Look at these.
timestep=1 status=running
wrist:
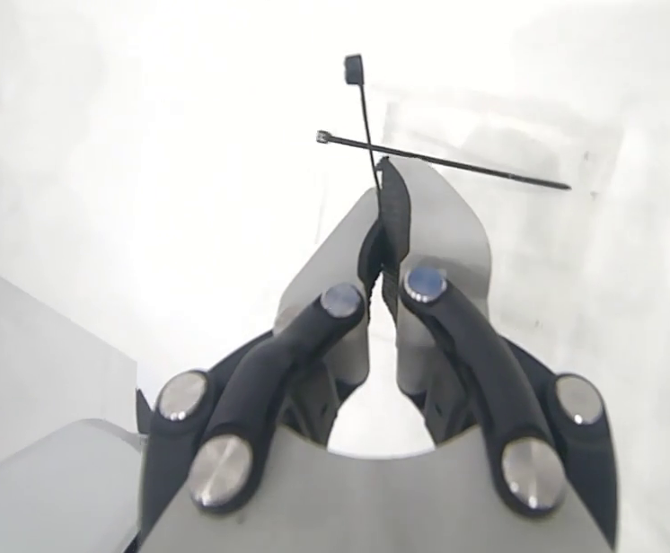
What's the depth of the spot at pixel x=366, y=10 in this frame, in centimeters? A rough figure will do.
I'd say 16 cm.

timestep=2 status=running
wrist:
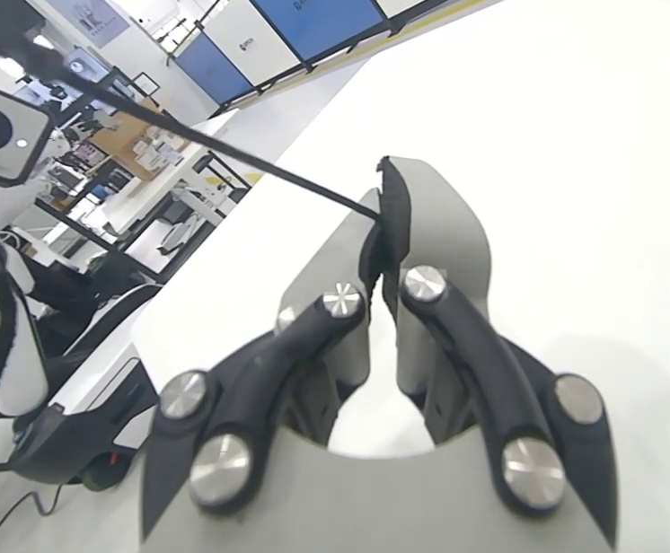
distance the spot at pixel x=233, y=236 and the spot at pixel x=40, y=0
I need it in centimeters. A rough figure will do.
Around 558 cm.

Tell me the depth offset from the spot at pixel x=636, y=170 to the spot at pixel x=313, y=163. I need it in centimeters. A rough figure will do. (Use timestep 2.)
By about 33 cm.

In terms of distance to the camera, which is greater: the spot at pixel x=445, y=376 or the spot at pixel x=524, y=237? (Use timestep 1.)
The spot at pixel x=524, y=237 is the farther one.

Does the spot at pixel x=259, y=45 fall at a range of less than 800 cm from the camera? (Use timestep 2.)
yes

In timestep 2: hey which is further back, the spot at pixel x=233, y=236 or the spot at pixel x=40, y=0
I think the spot at pixel x=40, y=0.

